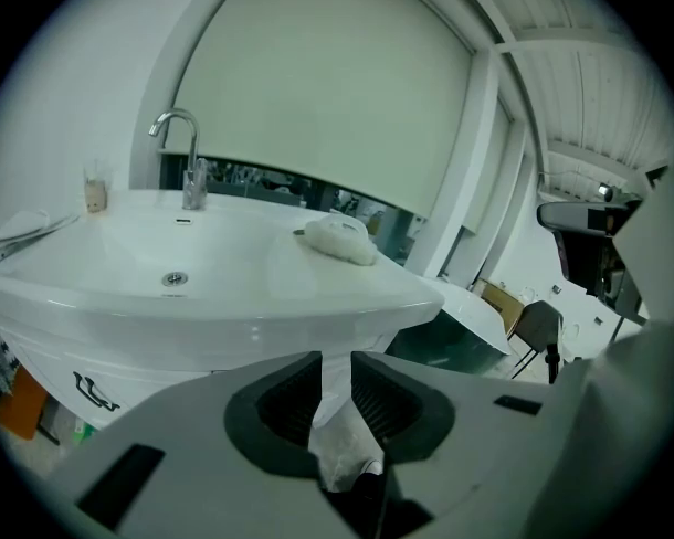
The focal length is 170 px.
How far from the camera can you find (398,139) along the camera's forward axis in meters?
0.72

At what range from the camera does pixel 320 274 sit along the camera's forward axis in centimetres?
28.2

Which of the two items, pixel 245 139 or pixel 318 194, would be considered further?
pixel 318 194

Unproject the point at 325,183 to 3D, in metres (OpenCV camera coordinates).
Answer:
(-0.056, -0.422, 0.765)

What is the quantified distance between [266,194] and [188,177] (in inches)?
33.74

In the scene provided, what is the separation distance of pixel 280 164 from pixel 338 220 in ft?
1.44

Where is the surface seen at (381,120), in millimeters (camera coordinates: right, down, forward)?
(221, -722, 639)

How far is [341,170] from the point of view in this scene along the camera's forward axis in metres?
0.70

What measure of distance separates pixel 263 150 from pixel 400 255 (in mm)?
1417

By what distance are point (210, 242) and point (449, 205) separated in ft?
4.31

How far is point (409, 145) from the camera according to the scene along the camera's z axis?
0.76 metres

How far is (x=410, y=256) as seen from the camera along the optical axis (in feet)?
4.04

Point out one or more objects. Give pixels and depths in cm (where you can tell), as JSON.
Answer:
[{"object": "small clear tumbler", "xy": [95, 192]}, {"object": "dark chair", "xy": [537, 328]}, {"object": "pale roller blind", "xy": [333, 99]}, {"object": "curved chrome tap", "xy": [190, 188], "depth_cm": 31.7}, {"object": "crumpled white cloth", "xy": [339, 239], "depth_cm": 34.8}]

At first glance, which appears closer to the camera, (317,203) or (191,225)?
(191,225)

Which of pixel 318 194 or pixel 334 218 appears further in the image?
pixel 318 194

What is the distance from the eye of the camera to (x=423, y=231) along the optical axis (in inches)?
44.92

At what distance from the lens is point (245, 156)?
519 mm

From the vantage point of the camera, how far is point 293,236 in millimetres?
407
